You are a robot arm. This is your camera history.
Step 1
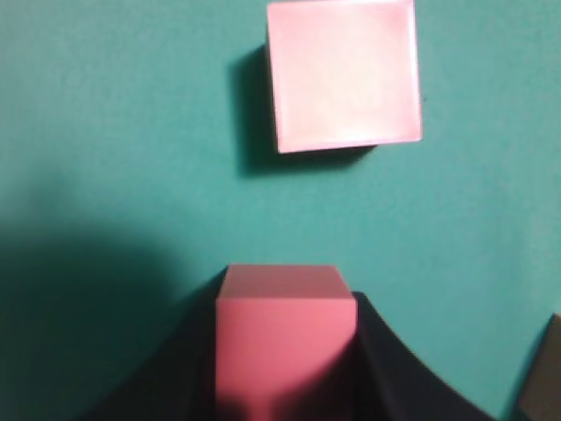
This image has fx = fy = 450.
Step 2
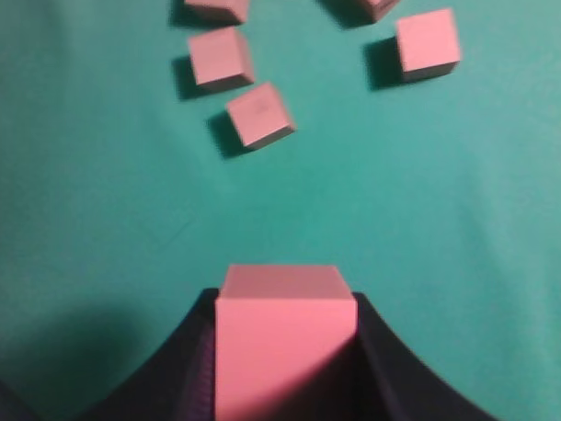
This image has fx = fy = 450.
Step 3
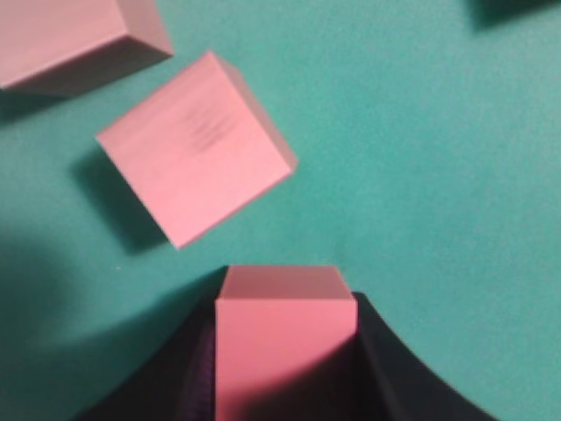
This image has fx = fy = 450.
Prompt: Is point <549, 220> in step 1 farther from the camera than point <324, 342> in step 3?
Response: yep

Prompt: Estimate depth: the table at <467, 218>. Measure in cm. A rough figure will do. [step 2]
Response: approximately 28 cm

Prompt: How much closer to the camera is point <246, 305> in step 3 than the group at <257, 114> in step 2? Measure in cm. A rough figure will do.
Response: 17 cm

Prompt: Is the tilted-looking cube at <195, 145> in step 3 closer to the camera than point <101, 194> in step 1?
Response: yep

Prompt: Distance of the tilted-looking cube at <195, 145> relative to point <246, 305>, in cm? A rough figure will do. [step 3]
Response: approximately 4 cm

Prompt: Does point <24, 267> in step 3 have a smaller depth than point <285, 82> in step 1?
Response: nope

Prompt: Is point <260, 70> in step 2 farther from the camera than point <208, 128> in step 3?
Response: yep

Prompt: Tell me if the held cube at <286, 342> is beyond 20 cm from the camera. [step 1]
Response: nope

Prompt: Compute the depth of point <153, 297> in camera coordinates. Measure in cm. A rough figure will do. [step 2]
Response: approximately 32 cm

